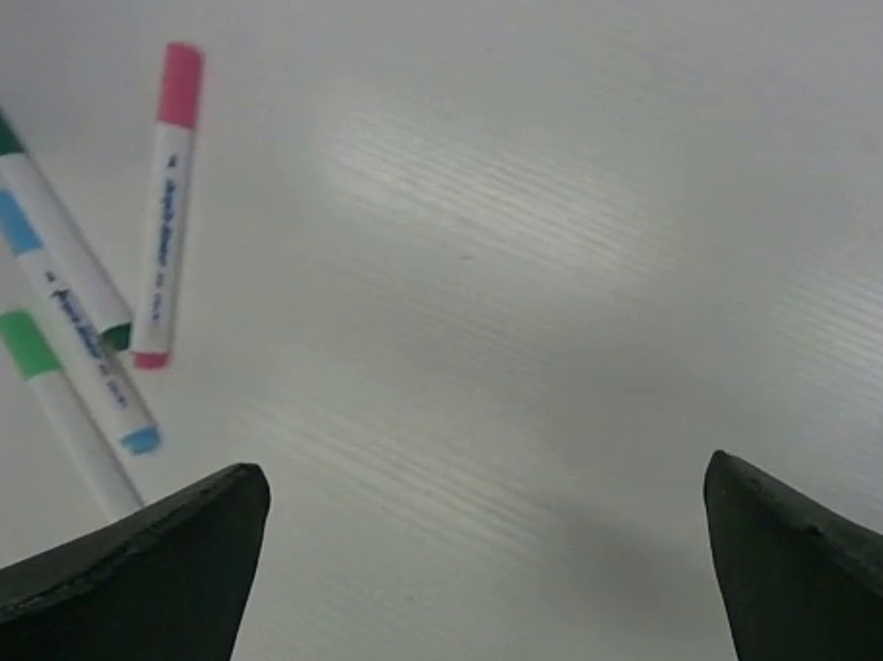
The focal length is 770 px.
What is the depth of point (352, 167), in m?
0.273
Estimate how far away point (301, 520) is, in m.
0.285
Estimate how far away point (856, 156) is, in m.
0.231
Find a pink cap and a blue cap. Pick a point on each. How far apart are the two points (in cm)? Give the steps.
Pink cap: at (181, 76), depth ≈ 28.5 cm
Blue cap: at (8, 216), depth ≈ 30.5 cm
Offset in the image plane ≈ 9.2 cm
Depth offset = 30.5 - 28.5 = 2.0 cm
Straight-line distance = sqrt(offset in the image plane^2 + depth offset^2) = sqrt(9.2^2 + 2.0^2) = 9.4 cm
